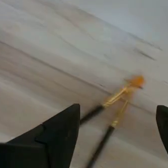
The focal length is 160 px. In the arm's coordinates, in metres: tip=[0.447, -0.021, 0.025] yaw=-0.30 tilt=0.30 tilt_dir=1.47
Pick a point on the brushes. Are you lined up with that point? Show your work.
Brushes: pixel (115, 121)
Going straight down, the gripper lands at: (118, 102)
Gap right in the picture: about -0.003 m
Gap up in the picture: about -0.019 m
Picture right, in the arm's axes = (cos(yaw), sin(yaw)) = (cos(-0.30), sin(-0.30)) = (0.955, -0.296)
Picture up, in the arm's axes = (-sin(yaw), cos(yaw)) = (0.296, 0.955)
Move = gap right * picture right + gap up * picture up = -0.003 * (0.955, -0.296) + (-0.019) * (0.296, 0.955) = (-0.008, -0.017) m
Target = tip + move = (0.447, -0.021) + (-0.008, -0.017) = (0.439, -0.038) m
Distance to move = sqrt((-0.008)^2 + (-0.017)^2) = 0.019 m
Lined up (within 0.02 m)? 0.019 < 0.02, so yes
